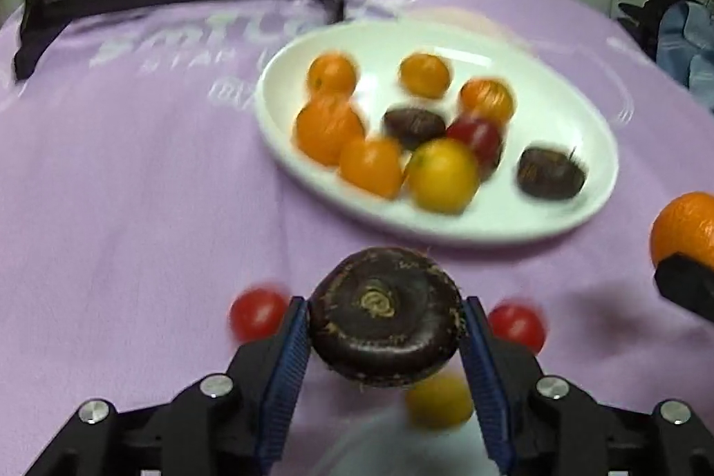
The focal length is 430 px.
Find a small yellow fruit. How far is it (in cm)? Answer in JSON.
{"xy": [437, 401], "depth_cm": 15.2}
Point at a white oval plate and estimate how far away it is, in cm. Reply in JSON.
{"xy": [590, 133], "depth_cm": 29.6}
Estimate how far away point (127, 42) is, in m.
0.34
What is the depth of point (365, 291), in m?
0.11
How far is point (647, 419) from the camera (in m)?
0.07
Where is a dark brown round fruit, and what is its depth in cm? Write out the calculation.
Pixel: (386, 324)
Edges: (312, 317), (461, 317)
Span in pixels = 461 − 312 = 149 px
Physical span ≈ 3.9 cm
Depth = focal length × physical span ÷ span in pixels = 430 × 3.9 ÷ 149 = 11.3 cm
